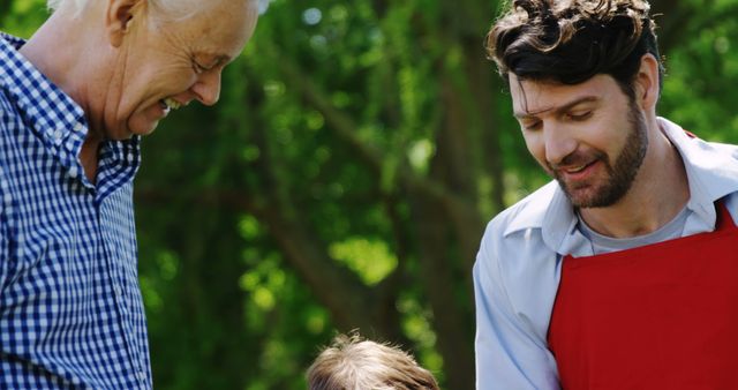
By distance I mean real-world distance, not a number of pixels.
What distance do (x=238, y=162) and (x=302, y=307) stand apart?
8.97 feet

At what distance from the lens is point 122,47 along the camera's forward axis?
4.01m

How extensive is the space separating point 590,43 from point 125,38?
37.8 inches

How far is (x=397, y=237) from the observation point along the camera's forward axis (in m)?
14.6

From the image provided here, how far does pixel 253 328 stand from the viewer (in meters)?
14.9

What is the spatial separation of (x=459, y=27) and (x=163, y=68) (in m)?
7.16

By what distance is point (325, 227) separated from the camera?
47.3 feet

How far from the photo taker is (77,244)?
3.84 m

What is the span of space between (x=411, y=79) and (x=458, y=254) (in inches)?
96.4

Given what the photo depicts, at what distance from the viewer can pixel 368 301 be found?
1349 centimetres

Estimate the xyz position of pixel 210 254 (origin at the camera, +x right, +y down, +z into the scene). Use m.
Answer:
(-1.05, 0.39, 13.71)

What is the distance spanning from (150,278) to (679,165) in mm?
8651

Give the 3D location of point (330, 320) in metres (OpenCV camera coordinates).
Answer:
(-0.28, 0.91, 14.98)

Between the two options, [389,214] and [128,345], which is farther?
[389,214]

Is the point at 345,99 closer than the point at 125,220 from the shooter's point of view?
No

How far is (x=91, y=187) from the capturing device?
12.9 feet

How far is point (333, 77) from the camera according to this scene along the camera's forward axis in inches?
512

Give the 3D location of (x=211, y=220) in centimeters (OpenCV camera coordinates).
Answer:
(-102, 17, 1340)

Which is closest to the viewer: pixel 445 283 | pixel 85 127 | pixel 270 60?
pixel 85 127

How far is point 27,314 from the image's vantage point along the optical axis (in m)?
3.62

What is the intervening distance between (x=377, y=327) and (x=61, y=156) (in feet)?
30.9

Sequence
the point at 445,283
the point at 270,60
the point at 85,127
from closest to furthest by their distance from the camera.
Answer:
the point at 85,127, the point at 270,60, the point at 445,283

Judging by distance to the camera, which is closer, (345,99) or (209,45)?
(209,45)
